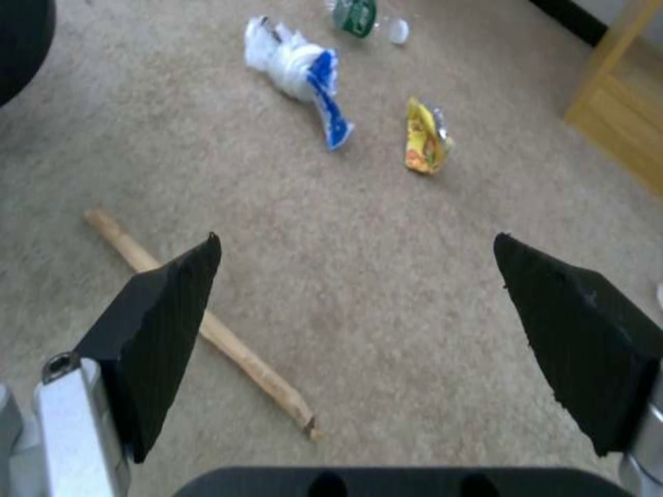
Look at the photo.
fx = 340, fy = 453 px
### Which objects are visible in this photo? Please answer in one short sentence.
A stick, a crumpled blue-and-white wrapper, a crumpled yellow wrapper, a clear bottle with a green label, part of a wooden piece of furniture and the black gripper fingers are visible.

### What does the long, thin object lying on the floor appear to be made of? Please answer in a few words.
It appears to be wood.

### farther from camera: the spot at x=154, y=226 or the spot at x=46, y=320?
the spot at x=154, y=226

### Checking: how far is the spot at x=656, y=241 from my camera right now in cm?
approximately 55.1cm

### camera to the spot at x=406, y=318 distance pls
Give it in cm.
approximately 34.7cm

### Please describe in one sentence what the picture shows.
The picture shows a carpeted floor seen from above between two black gripper fingers, with a stick, two crumpled wrappers and a plastic bottle lying on it.

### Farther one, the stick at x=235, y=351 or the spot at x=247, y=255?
the spot at x=247, y=255

